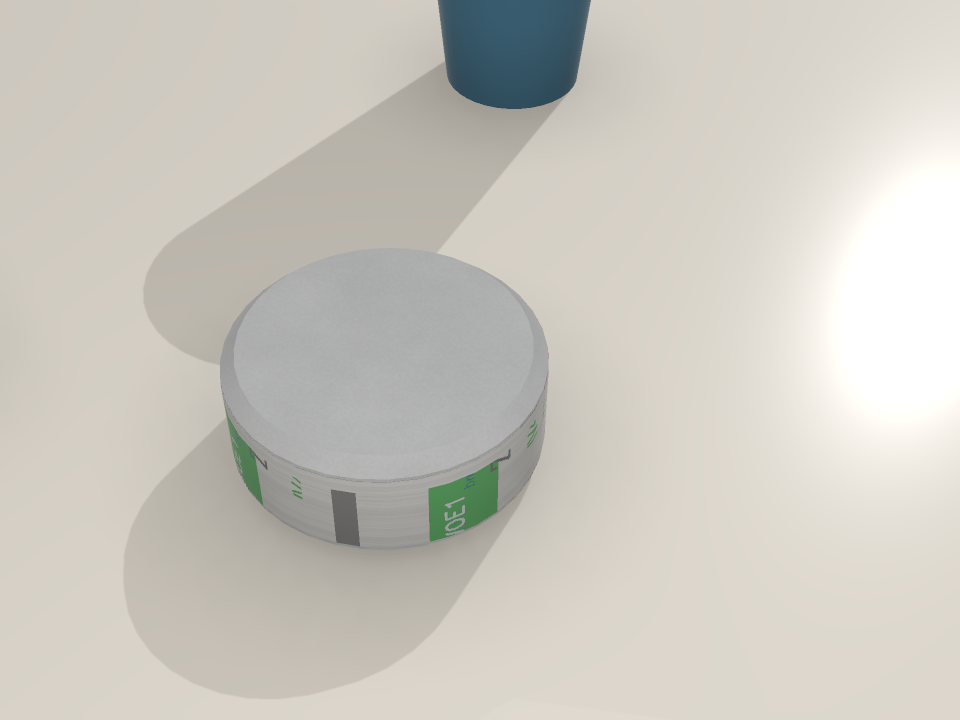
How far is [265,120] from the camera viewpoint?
476 mm

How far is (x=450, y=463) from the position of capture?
0.32m

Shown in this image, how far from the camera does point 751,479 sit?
35.8cm

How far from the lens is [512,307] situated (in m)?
0.35

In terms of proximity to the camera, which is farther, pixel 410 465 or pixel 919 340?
pixel 919 340

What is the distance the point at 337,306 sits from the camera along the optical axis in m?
0.35

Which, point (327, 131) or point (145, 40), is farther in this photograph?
point (145, 40)

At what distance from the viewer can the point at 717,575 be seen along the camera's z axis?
335mm

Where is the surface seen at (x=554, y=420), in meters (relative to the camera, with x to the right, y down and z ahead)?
(0.021, 0.017, 0.373)

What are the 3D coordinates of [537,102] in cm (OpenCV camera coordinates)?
(2.1, -9.3, 48.2)

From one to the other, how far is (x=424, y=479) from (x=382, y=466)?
0.01 metres

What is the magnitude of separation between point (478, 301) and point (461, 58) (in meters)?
0.15

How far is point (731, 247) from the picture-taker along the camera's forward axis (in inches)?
16.82

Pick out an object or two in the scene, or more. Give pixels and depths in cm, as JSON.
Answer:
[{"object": "can", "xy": [385, 397], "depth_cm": 33.0}]

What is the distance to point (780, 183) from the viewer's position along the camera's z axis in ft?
1.48

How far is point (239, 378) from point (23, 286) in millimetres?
115

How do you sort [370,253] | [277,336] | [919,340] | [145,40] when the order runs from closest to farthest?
[277,336] → [370,253] → [919,340] → [145,40]

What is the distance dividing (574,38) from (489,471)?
0.20 m
